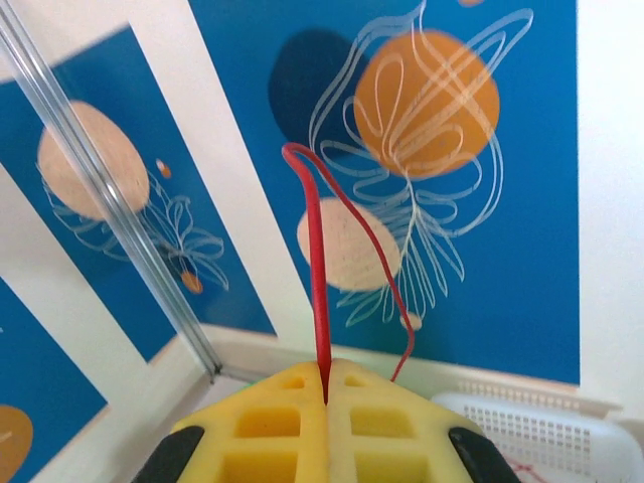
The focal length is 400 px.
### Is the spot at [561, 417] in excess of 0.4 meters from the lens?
yes

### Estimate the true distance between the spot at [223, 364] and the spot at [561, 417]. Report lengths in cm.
Around 77.4 centimeters.

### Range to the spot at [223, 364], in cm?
The spot at [223, 364] sits about 103.7 centimeters away.

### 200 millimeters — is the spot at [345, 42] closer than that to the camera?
no

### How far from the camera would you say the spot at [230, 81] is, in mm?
It's 536 millimeters away.

